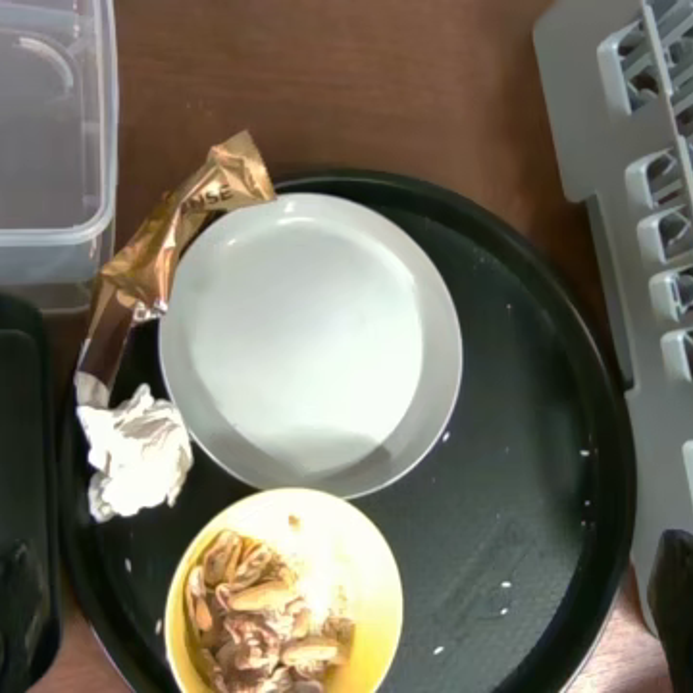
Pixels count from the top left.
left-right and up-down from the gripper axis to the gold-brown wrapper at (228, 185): 6.8 cm to the left, 0.1 cm up.
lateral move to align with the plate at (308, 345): 2.6 cm to the left.
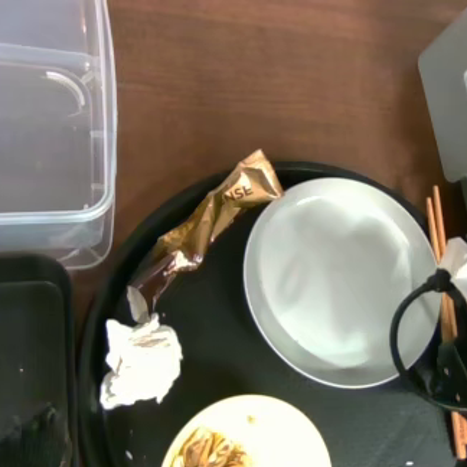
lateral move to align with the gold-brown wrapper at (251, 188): 3.9 cm to the left.
